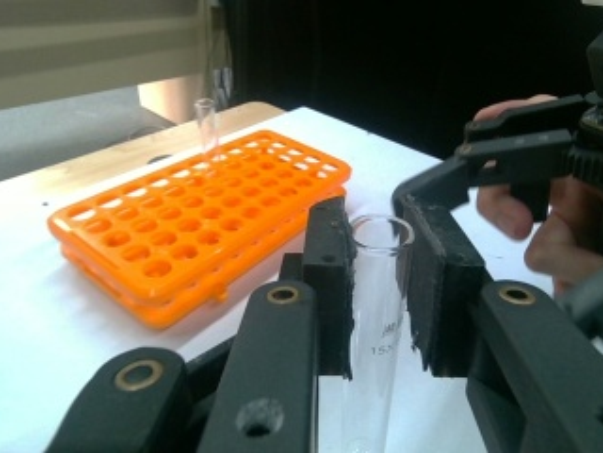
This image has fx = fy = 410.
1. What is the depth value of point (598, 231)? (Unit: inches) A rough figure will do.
About 8 in
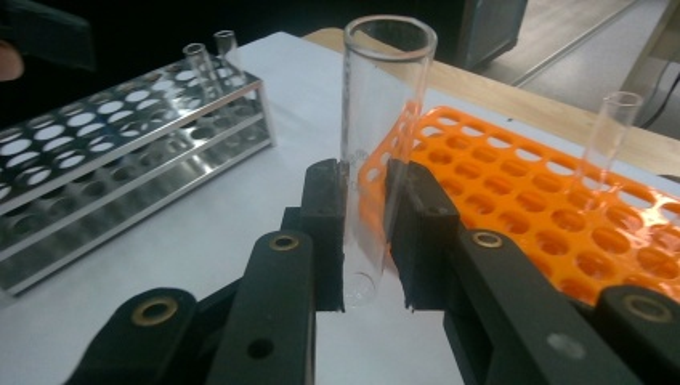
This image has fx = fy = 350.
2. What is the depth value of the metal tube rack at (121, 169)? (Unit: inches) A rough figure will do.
About 11 in
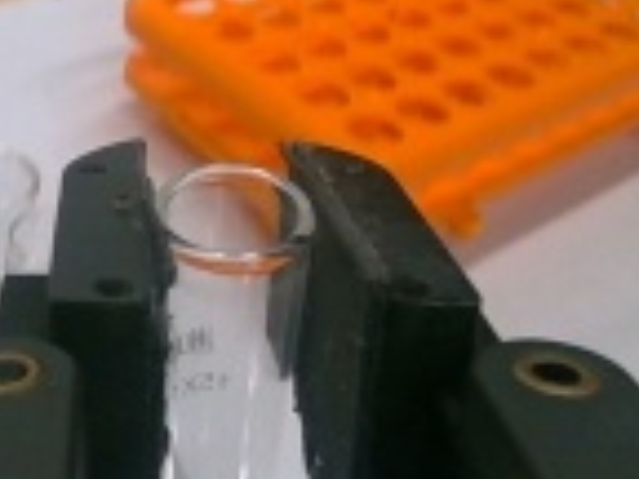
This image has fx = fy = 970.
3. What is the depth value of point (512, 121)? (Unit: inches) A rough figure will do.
About 13 in
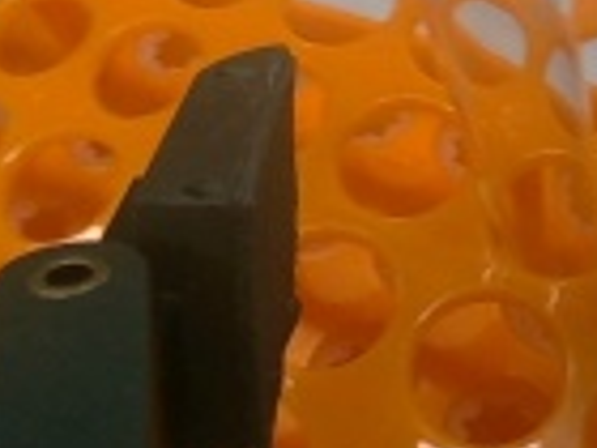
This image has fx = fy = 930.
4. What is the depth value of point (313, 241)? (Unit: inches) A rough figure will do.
About 5 in
